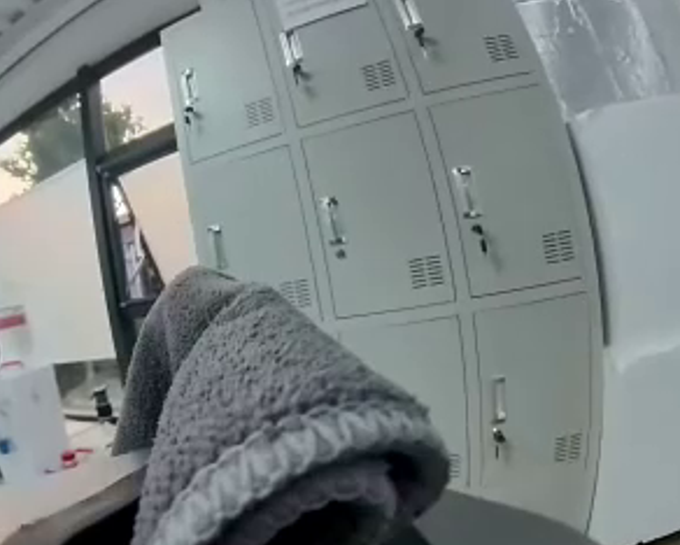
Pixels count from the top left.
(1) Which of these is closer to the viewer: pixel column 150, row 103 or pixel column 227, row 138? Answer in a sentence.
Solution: Pixel column 227, row 138 is nearer.
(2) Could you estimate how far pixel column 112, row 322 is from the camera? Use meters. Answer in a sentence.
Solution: The depth is 1.58 m.
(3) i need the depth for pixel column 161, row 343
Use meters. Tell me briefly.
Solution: Around 0.11 m.
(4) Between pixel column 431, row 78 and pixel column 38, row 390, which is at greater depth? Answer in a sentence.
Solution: Pixel column 38, row 390 is more distant.
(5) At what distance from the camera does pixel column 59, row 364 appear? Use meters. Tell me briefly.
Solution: Roughly 1.74 m from the viewpoint.
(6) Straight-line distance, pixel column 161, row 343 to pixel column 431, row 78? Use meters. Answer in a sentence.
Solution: I'd say 0.84 m.
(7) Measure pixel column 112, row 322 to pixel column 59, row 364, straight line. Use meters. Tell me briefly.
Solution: roughly 0.71 m
